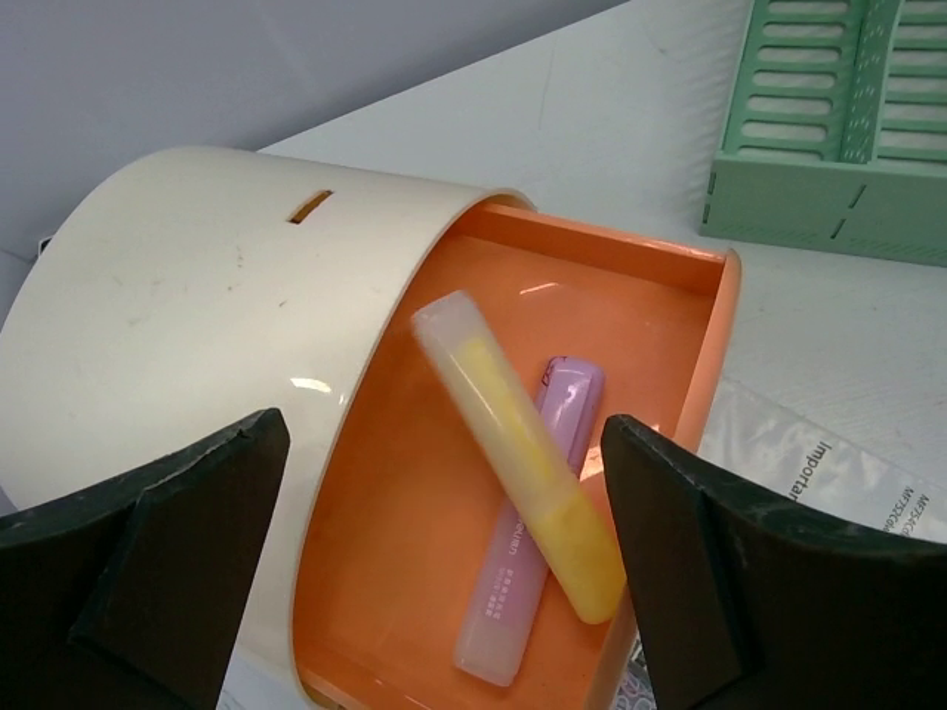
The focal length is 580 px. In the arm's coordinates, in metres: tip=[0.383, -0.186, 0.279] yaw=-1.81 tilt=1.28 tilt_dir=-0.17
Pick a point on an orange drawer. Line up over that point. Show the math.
Orange drawer: at (385, 505)
Where the gripper would land: (485, 468)
Error right in the image ≈ -0.044 m
Error up in the image ≈ -0.008 m
Image right, in the arm's axes = (cos(yaw), sin(yaw)) = (cos(-1.81), sin(-1.81)) = (-0.237, -0.972)
Image up, in the arm's axes = (-sin(yaw), cos(yaw)) = (0.972, -0.237)
Move = error right × image right + error up × image up = -0.044 × (-0.237, -0.972) + (-0.008) × (0.972, -0.237) = (0.003, 0.045) m
New position = tip + move = (0.383, -0.186) + (0.003, 0.045) = (0.386, -0.141) m
Length of the move = √(0.003² + 0.045²) = 0.045 m
Lined up before the move (within 0.02 m)? 0.045 ≥ 0.02, so no
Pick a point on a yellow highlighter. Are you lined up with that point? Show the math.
Yellow highlighter: at (518, 459)
Where the gripper would land: (485, 468)
Error right in the image ≈ 0.013 m
Error up in the image ≈ 0.002 m
Image right, in the arm's axes = (cos(yaw), sin(yaw)) = (cos(-1.81), sin(-1.81)) = (-0.237, -0.972)
Image up, in the arm's axes = (-sin(yaw), cos(yaw)) = (0.972, -0.237)
Move = error right × image right + error up × image up = 0.013 × (-0.237, -0.972) + 0.002 × (0.972, -0.237) = (-0.001, -0.013) m
New position = tip + move = (0.383, -0.186) + (-0.001, -0.013) = (0.382, -0.199) m
Length of the move = √((-0.001)² + (-0.013)²) = 0.013 m
Lined up (within 0.02 m)? 0.013 < 0.02, so yes
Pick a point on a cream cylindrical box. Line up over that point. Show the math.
Cream cylindrical box: at (194, 296)
Where the gripper would land: (485, 468)
Error right in the image ≈ -0.093 m
Error up in the image ≈ 0.056 m
Image right, in the arm's axes = (cos(yaw), sin(yaw)) = (cos(-1.81), sin(-1.81)) = (-0.237, -0.972)
Image up, in the arm's axes = (-sin(yaw), cos(yaw)) = (0.972, -0.237)
Move = error right × image right + error up × image up = -0.093 × (-0.237, -0.972) + 0.056 × (0.972, -0.237) = (0.076, 0.077) m
New position = tip + move = (0.383, -0.186) + (0.076, 0.077) = (0.459, -0.109) m
Length of the move = √(0.076² + 0.077²) = 0.108 m
Lined up before the move (within 0.02 m)? 0.108 ≥ 0.02, so no
